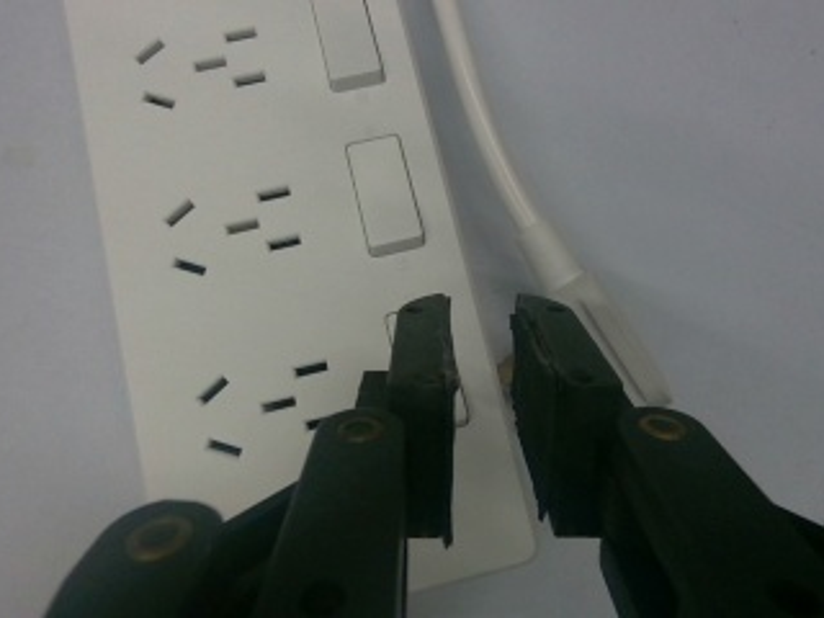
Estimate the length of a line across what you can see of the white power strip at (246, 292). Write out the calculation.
Actual span ~ 8.3 cm
Edges: (120, 316), (462, 254)
Span in pixels = sqrt((462 - 120)**2 + (316 - 254)**2) = 348 px
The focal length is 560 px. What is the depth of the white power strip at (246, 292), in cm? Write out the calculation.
Distance from the camera = focal length * actual span / span in pixels = 560 * 8.3 / 348 = 13.4 cm
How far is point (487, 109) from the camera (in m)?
0.146
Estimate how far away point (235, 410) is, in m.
0.130
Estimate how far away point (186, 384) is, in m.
0.131
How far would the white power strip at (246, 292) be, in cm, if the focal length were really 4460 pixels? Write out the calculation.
Distance from the camera = focal length * actual span / span in pixels = 4460 * 8.3 / 348 = 106.4 cm
